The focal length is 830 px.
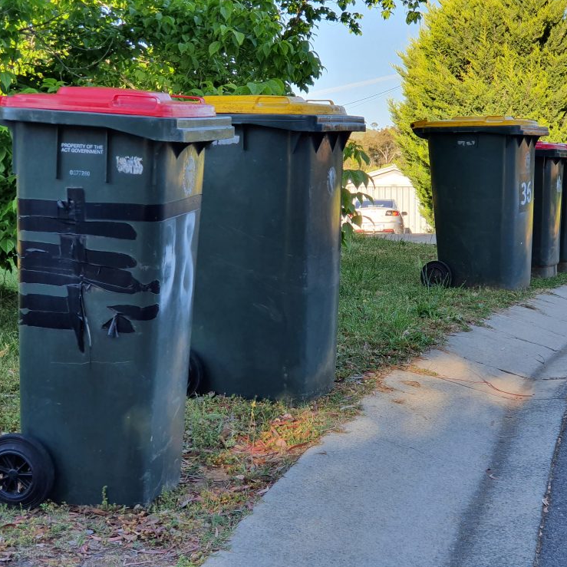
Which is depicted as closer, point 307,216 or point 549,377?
point 307,216

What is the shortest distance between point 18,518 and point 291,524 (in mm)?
1098

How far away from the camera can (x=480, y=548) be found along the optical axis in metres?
3.41

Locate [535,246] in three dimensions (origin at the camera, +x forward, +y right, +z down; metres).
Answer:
(10.64, 3.27, -0.48)

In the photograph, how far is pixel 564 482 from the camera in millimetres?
4165

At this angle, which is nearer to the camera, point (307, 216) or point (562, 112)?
point (307, 216)

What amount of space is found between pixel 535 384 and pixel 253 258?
2655mm

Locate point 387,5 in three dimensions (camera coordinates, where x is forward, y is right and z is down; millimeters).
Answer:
(14038, 1770, -4747)

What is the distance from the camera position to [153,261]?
3.31 m

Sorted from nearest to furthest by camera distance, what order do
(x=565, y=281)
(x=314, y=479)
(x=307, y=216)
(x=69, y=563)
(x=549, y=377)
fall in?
(x=69, y=563) → (x=314, y=479) → (x=307, y=216) → (x=549, y=377) → (x=565, y=281)

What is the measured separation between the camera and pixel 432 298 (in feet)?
26.6

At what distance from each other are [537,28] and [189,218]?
21.9 meters

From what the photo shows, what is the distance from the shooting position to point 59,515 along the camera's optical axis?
11.0 feet

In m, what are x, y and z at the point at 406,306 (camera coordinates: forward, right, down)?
(7.55, 1.12, 0.21)

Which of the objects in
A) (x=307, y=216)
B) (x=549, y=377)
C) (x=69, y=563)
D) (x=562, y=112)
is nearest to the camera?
(x=69, y=563)

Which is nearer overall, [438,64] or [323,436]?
[323,436]

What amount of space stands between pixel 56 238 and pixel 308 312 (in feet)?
6.00

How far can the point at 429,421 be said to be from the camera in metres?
4.89

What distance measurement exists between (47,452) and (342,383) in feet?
7.87

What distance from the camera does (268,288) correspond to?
15.7 ft

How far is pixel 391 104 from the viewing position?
25698 millimetres

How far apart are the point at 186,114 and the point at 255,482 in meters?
1.68

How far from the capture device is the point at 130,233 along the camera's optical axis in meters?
3.28
